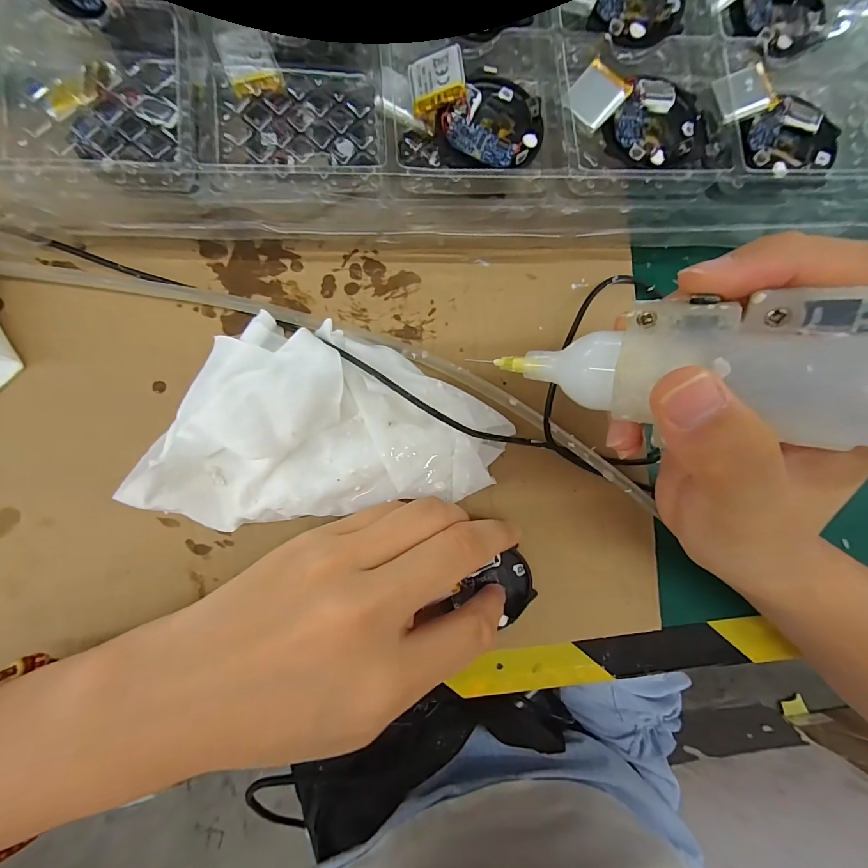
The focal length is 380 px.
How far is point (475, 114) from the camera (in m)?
0.148
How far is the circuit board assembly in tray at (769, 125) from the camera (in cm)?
16.6
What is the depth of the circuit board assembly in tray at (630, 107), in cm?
15.9
